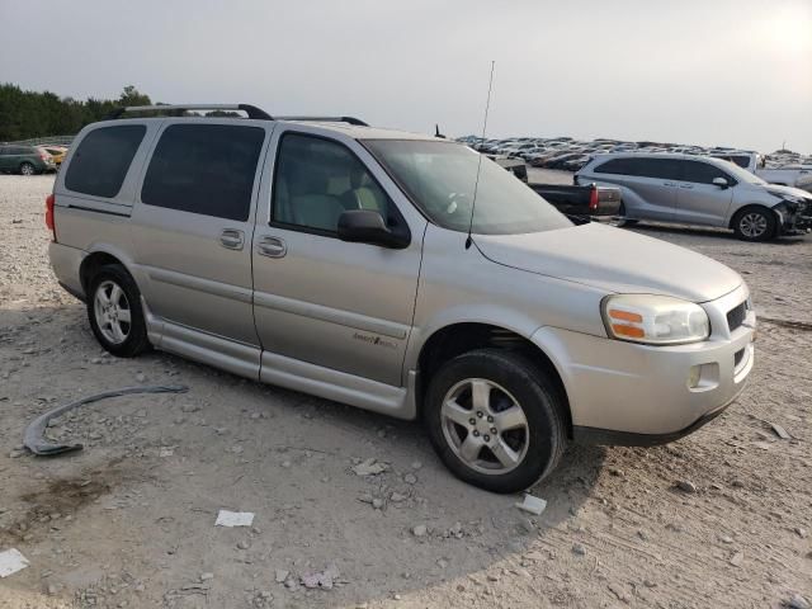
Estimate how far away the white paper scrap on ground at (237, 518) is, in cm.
321.5
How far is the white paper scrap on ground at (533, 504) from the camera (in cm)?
338.3
